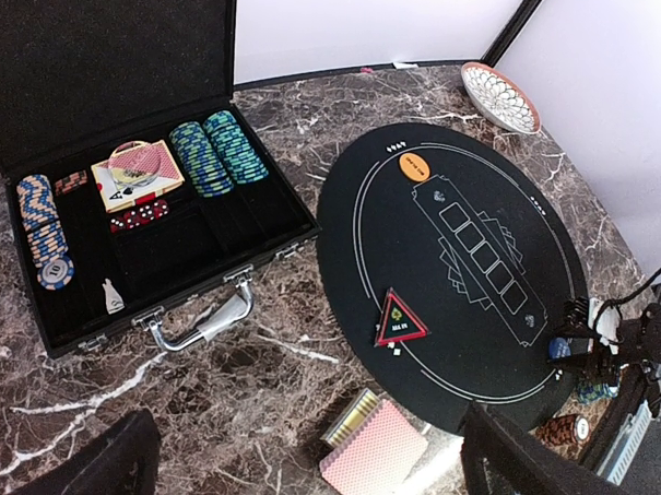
[request] If one sentence says the black case @ (84, 62) is not left of centre and another says the black case @ (84, 62) is not right of centre, which sentence is correct, the first or the second?
[reply] The second.
[request] I want to add a text label beside the marble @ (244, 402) on its side facing the gripper. Should it go to the right or left of the marble?
[reply] Right.
[request] If this photo were flipped horizontally, would the marble appear on the left or right side of the gripper?
[reply] Right.
[request] Panning which way, left or right, would bring the black case @ (84, 62) through the centre of the view before it exits?
[reply] Left.
